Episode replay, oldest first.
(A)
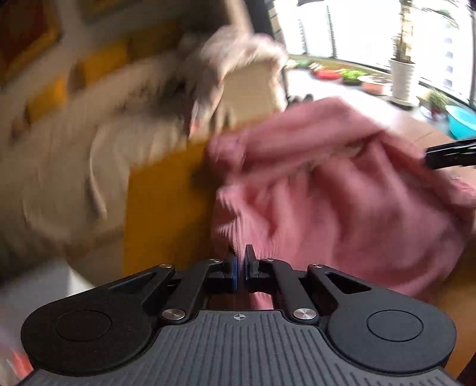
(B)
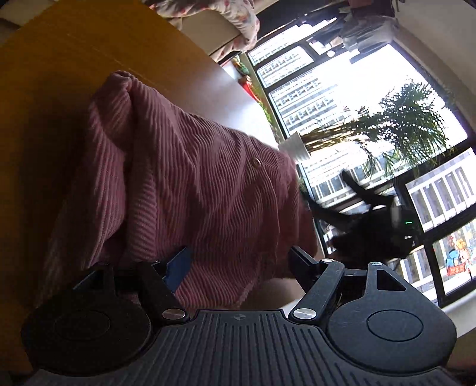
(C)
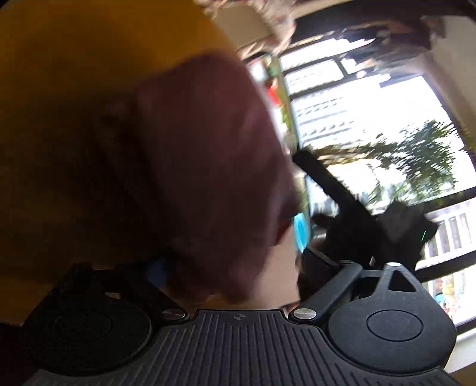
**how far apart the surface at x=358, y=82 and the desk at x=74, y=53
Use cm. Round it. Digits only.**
323

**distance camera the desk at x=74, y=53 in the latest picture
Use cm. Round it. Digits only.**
11

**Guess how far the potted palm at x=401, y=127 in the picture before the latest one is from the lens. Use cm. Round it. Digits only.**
162

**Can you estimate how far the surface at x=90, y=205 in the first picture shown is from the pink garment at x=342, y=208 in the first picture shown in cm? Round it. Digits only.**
98

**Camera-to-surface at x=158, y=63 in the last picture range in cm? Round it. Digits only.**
19

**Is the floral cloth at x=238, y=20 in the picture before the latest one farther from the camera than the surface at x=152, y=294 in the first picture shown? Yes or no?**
yes

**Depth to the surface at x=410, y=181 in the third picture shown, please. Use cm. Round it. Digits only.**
165

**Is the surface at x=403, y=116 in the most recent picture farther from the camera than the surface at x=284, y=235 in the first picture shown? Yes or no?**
yes

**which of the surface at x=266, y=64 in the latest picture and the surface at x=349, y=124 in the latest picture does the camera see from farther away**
surface at x=266, y=64 in the latest picture

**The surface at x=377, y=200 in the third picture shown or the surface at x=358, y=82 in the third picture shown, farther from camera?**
surface at x=358, y=82 in the third picture shown

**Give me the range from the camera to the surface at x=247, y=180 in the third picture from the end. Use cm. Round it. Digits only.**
28

